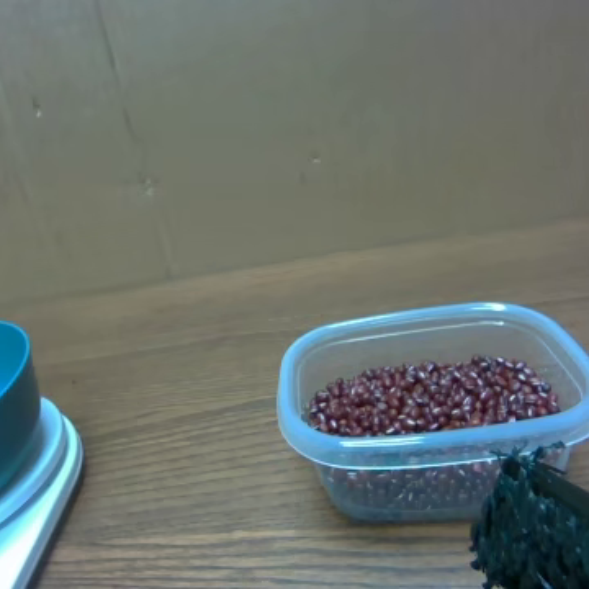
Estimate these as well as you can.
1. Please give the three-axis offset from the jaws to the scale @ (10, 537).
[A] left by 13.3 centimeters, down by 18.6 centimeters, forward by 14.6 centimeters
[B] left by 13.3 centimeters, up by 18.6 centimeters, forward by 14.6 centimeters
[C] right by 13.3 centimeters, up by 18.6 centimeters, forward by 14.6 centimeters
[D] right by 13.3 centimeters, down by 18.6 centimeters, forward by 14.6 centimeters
A
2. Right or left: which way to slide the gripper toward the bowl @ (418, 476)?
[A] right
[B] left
A
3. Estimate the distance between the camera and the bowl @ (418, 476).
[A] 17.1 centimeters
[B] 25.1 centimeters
B
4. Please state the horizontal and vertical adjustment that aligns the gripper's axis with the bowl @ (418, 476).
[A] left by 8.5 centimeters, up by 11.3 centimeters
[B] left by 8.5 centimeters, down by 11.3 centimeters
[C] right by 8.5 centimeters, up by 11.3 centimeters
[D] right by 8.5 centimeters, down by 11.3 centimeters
D
